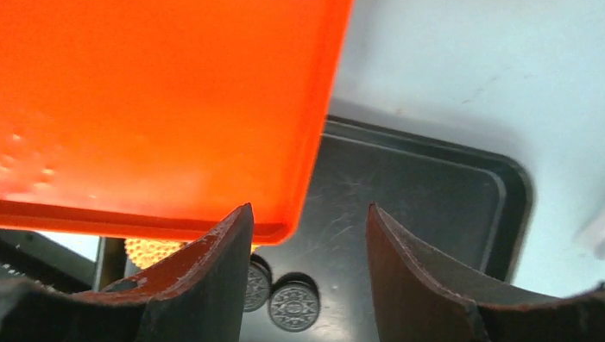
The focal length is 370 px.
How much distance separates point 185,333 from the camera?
73 millimetres

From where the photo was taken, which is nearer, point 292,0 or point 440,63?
point 292,0

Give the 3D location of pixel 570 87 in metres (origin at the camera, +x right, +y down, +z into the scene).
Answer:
(0.230, -0.072, 0.310)

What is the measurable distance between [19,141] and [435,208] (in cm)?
29.8

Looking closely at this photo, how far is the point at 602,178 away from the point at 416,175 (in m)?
0.168

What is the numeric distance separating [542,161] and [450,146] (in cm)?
9.3

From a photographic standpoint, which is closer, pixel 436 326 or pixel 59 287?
pixel 436 326

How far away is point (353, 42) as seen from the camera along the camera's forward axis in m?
0.307

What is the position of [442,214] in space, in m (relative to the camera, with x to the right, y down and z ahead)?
(0.123, 0.039, 0.323)

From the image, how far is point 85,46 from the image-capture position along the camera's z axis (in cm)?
20.1

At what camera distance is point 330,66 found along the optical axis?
9.59 inches

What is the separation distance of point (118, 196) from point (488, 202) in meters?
0.290

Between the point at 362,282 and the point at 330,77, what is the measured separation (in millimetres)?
187

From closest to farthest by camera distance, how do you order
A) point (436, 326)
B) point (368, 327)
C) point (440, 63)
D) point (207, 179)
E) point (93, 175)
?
point (436, 326)
point (93, 175)
point (207, 179)
point (440, 63)
point (368, 327)

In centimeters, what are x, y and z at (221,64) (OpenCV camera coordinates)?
(-4.9, -6.5, 22.8)

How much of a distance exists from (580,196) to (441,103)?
0.153 metres

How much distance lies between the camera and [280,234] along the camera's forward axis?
0.255 metres

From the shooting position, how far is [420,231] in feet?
1.067

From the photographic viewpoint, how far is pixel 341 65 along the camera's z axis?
310 millimetres

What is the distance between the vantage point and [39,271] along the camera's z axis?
334 mm

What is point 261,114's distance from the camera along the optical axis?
24.4 centimetres

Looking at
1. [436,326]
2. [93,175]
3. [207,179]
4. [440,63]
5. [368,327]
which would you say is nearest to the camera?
[436,326]

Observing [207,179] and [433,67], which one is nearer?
[207,179]
